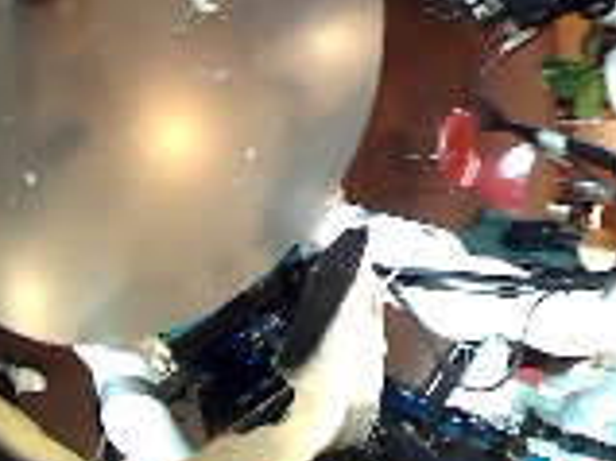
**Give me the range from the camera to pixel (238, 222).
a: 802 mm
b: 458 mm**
b: 458 mm

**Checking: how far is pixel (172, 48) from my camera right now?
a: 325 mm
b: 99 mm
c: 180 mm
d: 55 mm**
a: 325 mm

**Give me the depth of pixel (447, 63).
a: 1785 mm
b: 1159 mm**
a: 1785 mm

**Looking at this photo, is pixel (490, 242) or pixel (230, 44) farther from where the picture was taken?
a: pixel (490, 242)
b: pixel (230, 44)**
a: pixel (490, 242)

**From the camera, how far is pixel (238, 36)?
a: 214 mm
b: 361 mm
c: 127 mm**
b: 361 mm

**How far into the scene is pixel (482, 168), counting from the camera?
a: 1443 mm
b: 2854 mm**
a: 1443 mm

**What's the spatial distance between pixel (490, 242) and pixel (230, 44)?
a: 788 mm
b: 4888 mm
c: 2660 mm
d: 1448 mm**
c: 2660 mm

